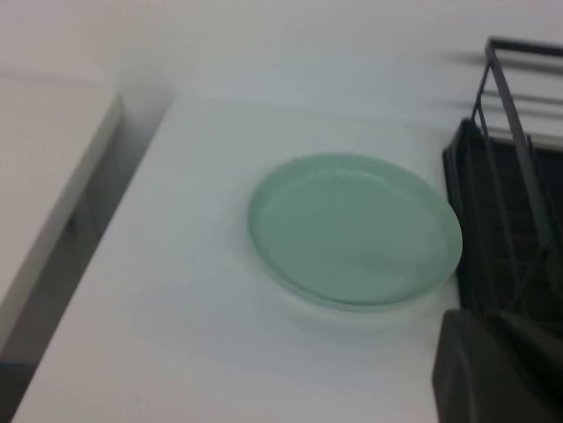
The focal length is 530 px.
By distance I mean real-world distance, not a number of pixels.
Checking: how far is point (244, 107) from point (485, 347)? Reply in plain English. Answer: The estimated distance from point (485, 347) to point (244, 107) is 56.3 cm.
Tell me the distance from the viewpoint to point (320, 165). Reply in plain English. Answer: As far as I can tell, point (320, 165) is 54.9 cm from the camera.
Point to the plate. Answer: (353, 229)
